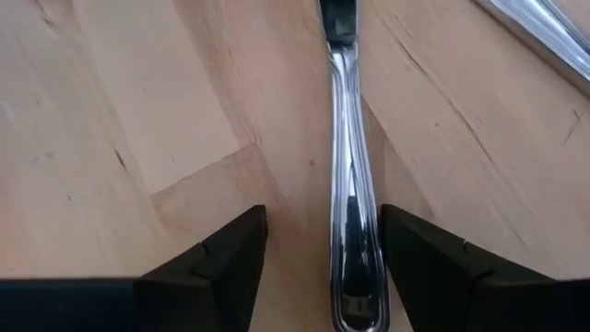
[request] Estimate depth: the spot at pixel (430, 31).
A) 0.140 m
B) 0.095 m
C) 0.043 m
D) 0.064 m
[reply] B
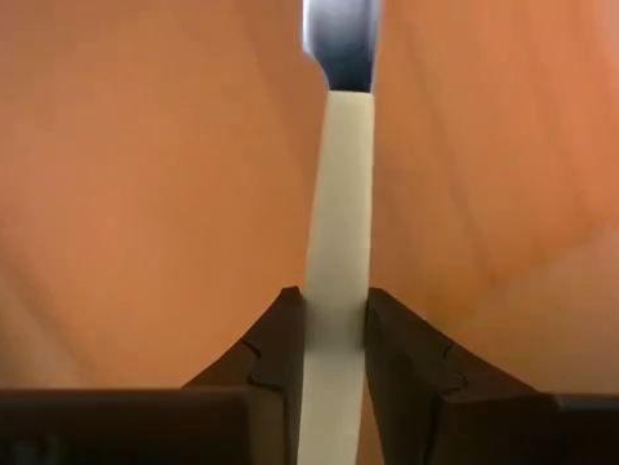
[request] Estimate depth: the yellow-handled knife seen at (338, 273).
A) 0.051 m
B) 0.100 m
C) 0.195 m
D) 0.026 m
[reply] B
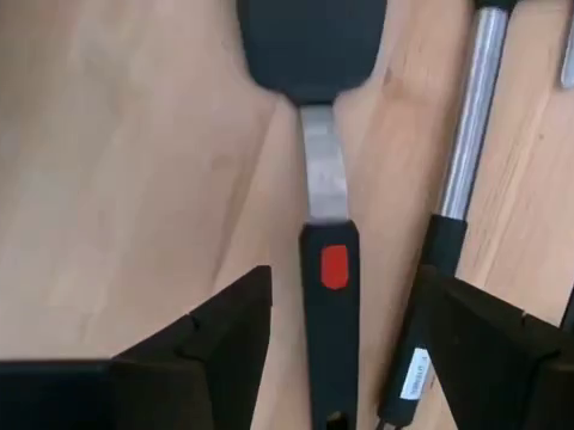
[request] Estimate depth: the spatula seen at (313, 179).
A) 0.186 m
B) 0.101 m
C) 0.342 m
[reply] A
